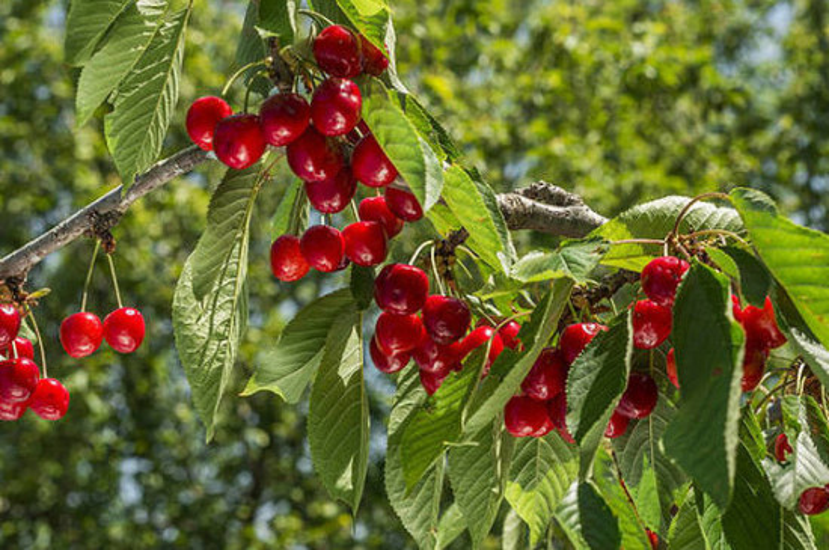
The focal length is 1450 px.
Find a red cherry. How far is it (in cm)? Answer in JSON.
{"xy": [314, 157], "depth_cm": 59.6}
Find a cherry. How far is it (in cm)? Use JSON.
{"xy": [336, 107], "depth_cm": 57.0}
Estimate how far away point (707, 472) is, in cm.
46.5
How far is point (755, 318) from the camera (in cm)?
56.3
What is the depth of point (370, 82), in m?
0.587
